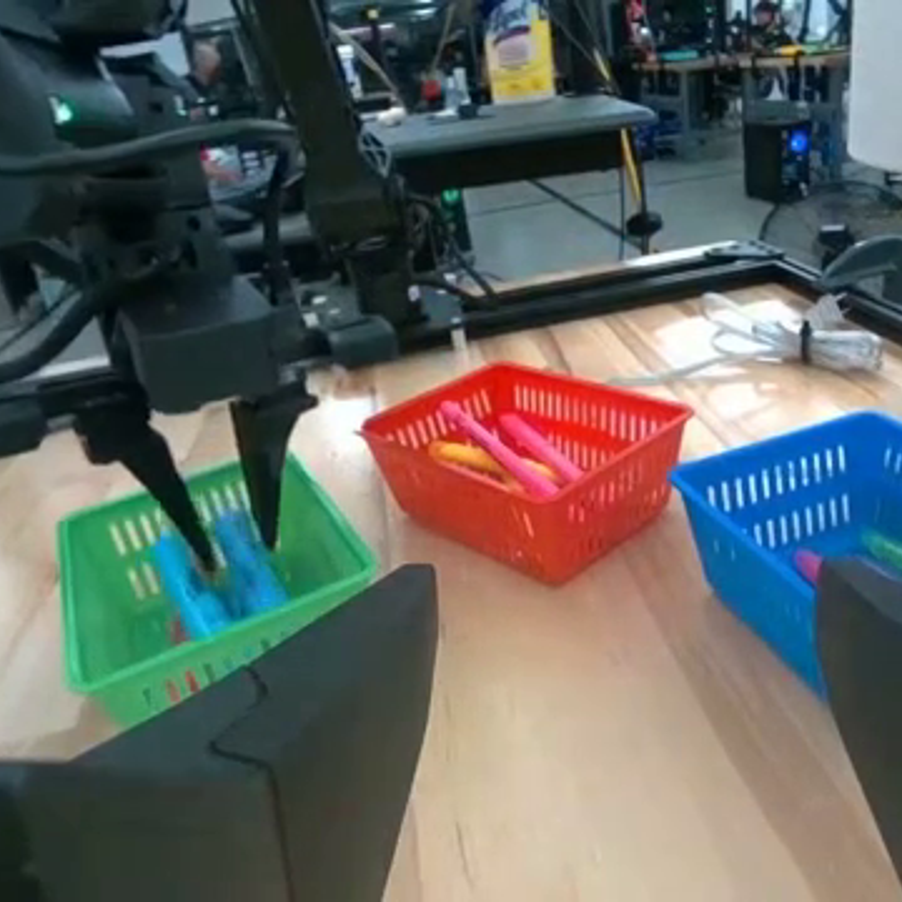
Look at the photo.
### Looking at the image, how far left or right of the fingertips is the blue basket seen at x=853, y=477?
132 millimetres to the right

### Ignoring left-right and up-down, how far ahead of the fingers along the approach axis is the red basket seen at x=607, y=427?
roughly 338 millimetres

### what's the forward distance to the green basket seen at x=141, y=672 from the fingertips along the gripper's pointing direction
roughly 140 millimetres

### Across and up/down, how far is the green basket seen at x=141, y=672 from where the TCP is pointing?
154 millimetres to the left, then 113 millimetres down

